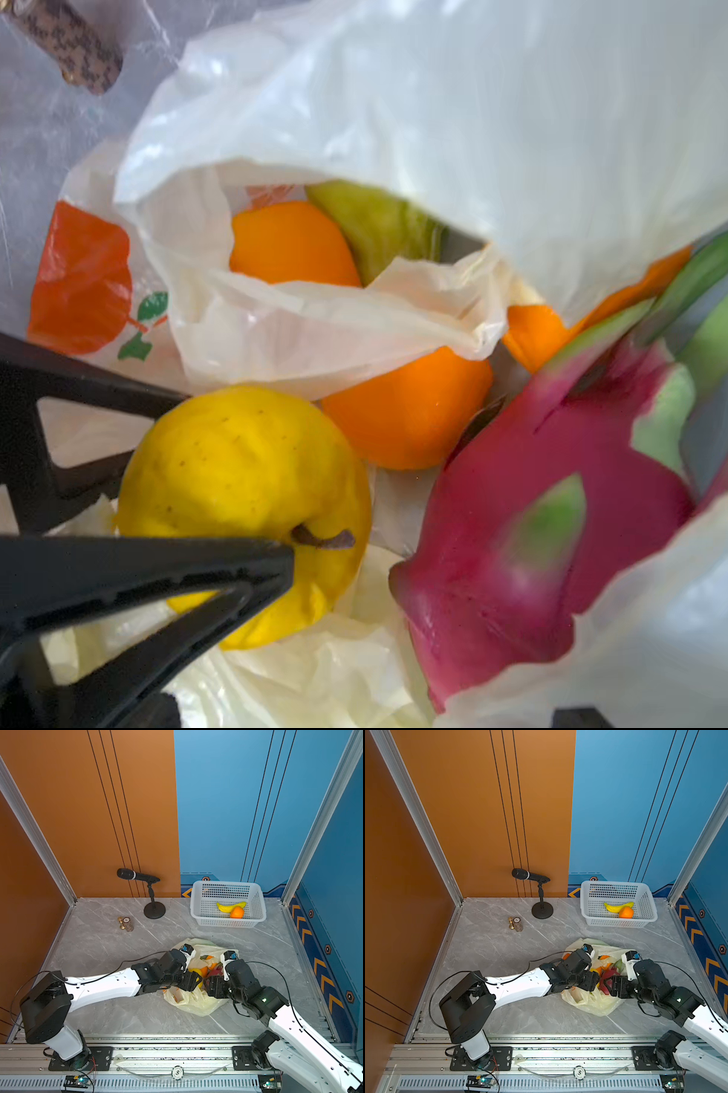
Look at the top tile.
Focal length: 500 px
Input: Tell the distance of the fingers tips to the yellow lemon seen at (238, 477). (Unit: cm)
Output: about 6.2 centimeters
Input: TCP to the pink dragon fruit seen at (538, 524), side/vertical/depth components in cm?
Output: 4.7 centimeters to the right / 0.9 centimeters up / 4.4 centimeters forward
